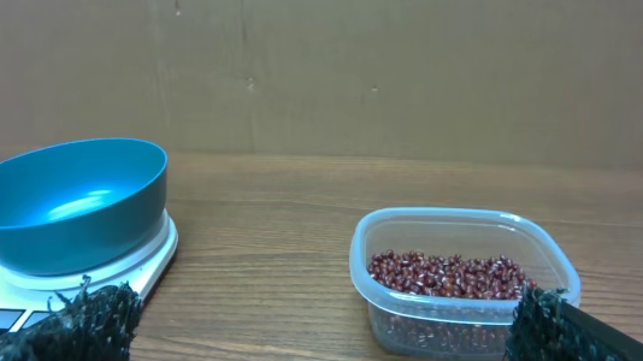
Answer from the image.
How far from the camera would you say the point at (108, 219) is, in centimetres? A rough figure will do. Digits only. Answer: 31
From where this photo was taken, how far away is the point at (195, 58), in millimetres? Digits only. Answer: 593
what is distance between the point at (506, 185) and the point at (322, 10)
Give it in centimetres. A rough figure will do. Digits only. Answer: 36
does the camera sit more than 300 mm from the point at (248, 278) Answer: yes
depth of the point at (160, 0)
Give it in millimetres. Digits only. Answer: 559
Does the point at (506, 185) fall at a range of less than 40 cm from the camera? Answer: no
